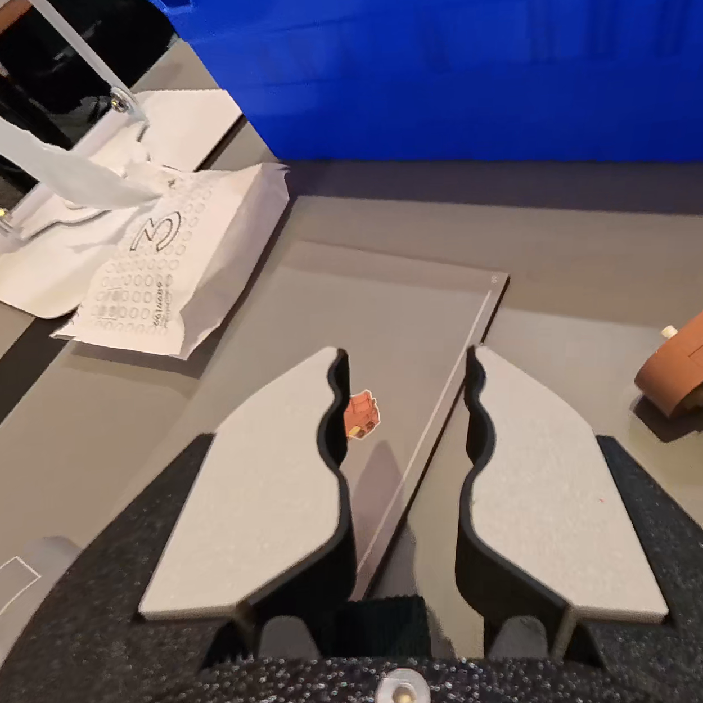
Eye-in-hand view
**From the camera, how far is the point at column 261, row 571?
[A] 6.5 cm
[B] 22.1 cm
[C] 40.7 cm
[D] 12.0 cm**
A

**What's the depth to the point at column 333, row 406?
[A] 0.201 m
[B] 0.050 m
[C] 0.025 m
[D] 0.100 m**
D

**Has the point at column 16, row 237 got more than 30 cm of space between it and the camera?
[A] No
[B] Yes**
B

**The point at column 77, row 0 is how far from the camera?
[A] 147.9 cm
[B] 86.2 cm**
A

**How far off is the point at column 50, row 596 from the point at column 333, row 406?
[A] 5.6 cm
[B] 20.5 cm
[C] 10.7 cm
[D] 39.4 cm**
A

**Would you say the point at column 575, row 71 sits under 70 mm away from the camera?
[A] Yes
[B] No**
B

